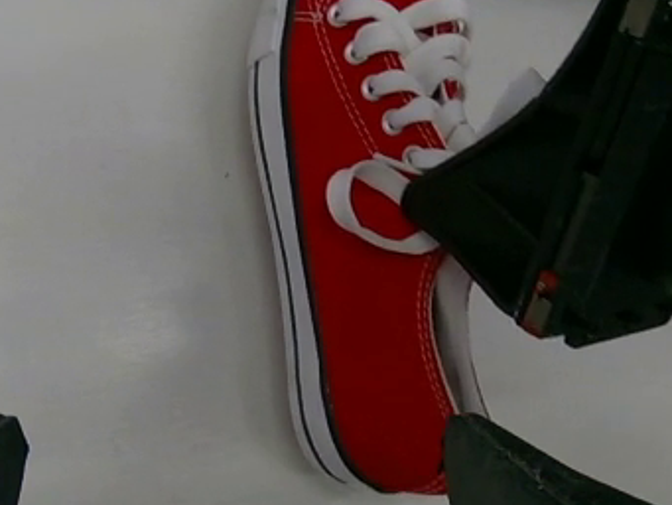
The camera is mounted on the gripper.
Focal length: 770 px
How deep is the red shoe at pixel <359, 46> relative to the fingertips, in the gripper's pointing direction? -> Roughly 18.8 cm ahead of the tips.
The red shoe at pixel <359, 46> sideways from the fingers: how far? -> 4.3 cm to the right, approximately.
